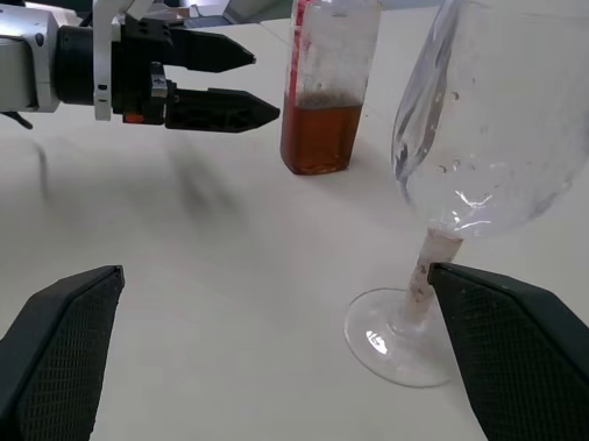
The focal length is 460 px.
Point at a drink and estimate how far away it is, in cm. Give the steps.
Pixel: (319, 136)
Edges: (282, 133), (353, 141)
Apparent span = √((353 - 282)² + (141 - 133)²) = 71 px
Physical span ≈ 5.7 cm
Distance from the camera = focal length × physical span / apparent span = 460 × 5.7 / 71 = 36.9 cm
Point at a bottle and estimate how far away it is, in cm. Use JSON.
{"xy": [334, 15], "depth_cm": 30.2}
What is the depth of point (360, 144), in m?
0.422
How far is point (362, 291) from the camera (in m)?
0.282
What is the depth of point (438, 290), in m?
0.102
